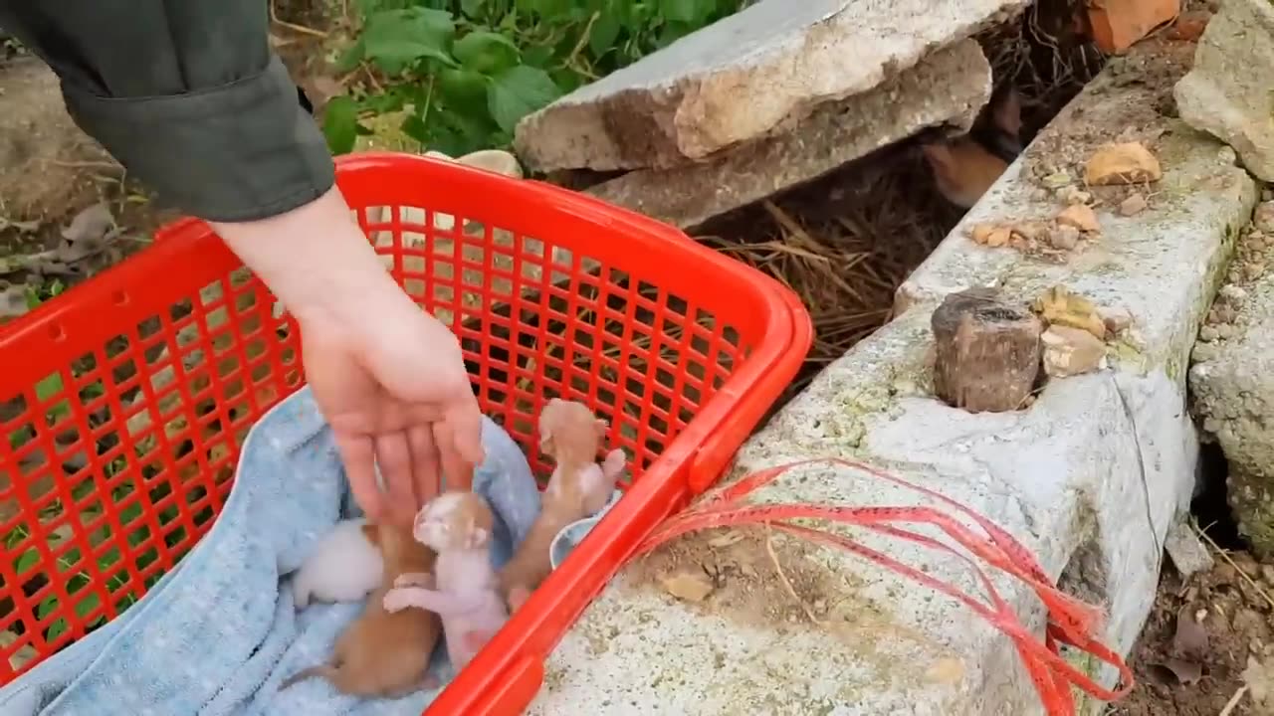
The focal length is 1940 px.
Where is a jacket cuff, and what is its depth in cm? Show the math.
Location: (215, 145)
Edge pixels: (76, 122), (332, 166)
Span in the image = √((332 - 76)² + (166 - 122)²) = 260 px
Real span ≈ 13.5 cm
Distance from the camera = focal length × real span / span in the image = 1940 × 13.5 / 260 = 100.7 cm
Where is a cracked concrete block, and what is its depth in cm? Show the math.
Location: (813, 143)
Edge pixels: (587, 193), (988, 74)
Span in the image = √((988 - 587)² + (193 - 74)²) = 418 px
Real span ≈ 32.4 cm
Distance from the camera = focal length × real span / span in the image = 1940 × 32.4 / 418 = 150.4 cm
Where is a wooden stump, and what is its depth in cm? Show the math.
Location: (985, 352)
Edge pixels: (973, 288), (995, 412)
Span in the image = √((995 - 973)² + (412 - 288)²) = 126 px
Real span ≈ 7.6 cm
Distance from the camera = focal length × real span / span in the image = 1940 × 7.6 / 126 = 117.0 cm
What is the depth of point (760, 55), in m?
1.382
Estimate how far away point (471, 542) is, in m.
1.311
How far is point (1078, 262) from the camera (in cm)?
129.4
